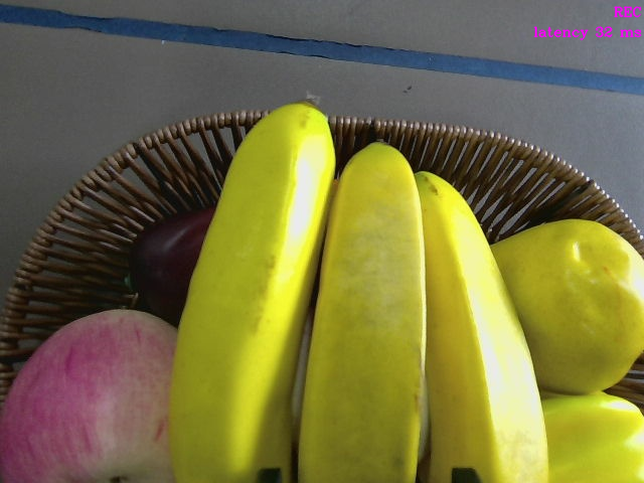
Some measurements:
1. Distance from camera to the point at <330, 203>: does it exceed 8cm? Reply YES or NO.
YES
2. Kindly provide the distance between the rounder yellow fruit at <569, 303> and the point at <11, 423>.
21.0cm
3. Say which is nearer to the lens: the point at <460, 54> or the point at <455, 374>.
The point at <455, 374>
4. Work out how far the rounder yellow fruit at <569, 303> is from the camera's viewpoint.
17.9cm
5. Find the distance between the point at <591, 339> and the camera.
17.8cm
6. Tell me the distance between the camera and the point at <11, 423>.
16.4cm
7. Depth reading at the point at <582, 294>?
17.8cm
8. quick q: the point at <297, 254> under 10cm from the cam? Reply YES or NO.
NO
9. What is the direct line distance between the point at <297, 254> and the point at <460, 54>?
17.8cm
